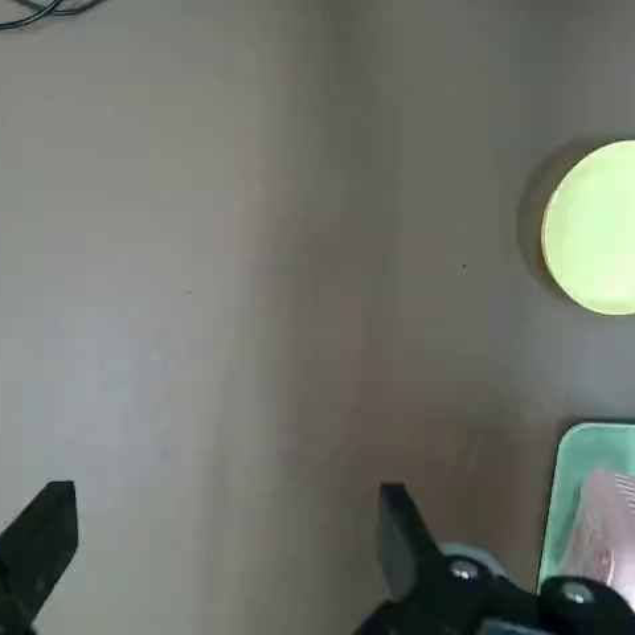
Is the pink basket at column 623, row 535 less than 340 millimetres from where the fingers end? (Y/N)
N.

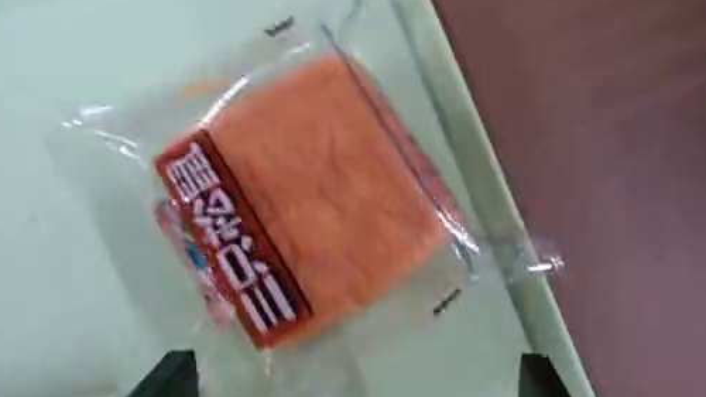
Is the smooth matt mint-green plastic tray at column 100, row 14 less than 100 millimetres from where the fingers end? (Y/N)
N.

